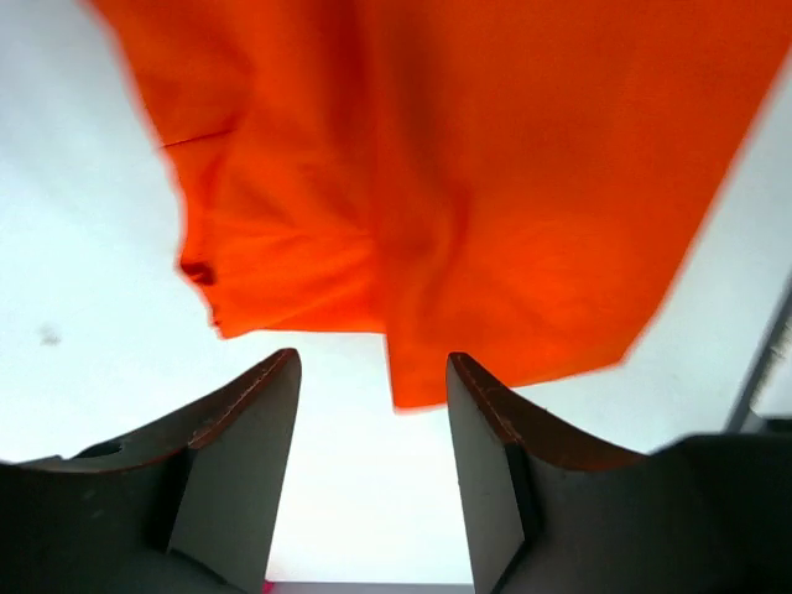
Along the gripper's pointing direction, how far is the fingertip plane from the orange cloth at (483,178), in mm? 96 millimetres
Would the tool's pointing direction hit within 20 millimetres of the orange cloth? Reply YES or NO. NO
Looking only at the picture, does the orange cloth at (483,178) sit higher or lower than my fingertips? higher
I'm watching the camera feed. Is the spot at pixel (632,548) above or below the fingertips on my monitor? below
